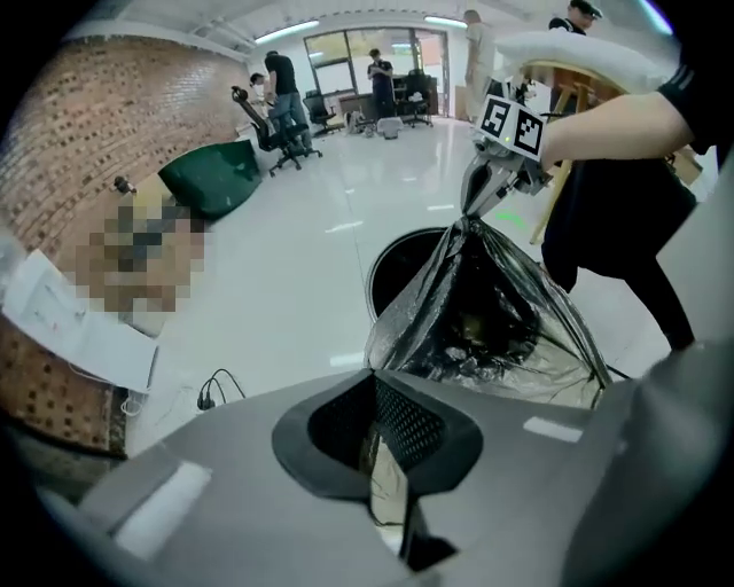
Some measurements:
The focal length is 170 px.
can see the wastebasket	yes
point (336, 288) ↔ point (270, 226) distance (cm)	77.0
